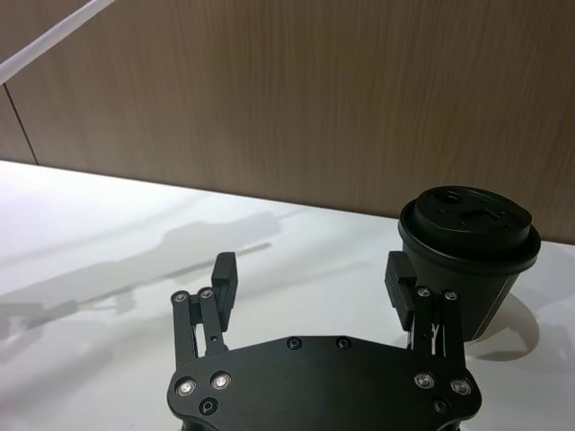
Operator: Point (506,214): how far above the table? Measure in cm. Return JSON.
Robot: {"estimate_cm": 11.5}
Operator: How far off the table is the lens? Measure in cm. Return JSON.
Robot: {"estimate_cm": 24.1}
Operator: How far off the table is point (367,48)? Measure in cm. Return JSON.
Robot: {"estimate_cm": 18.9}
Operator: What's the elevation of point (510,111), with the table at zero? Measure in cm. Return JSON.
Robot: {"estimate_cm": 13.9}
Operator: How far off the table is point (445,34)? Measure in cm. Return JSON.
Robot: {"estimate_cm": 20.3}
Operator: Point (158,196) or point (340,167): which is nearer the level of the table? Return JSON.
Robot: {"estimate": "point (158,196)"}
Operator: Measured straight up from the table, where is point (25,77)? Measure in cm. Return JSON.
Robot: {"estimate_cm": 14.0}
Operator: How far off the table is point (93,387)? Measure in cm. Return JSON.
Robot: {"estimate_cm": 0.0}
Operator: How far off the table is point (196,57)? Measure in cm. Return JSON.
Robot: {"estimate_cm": 17.4}
